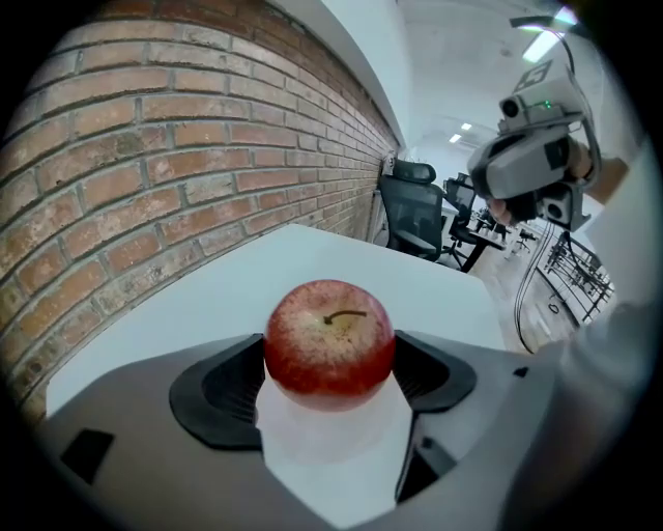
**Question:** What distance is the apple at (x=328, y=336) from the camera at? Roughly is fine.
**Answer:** 0.06 metres from the camera.

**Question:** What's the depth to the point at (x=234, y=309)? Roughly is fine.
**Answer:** The point at (x=234, y=309) sits about 0.22 metres away.

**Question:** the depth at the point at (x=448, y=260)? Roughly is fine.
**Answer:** Somewhere near 1.85 metres.

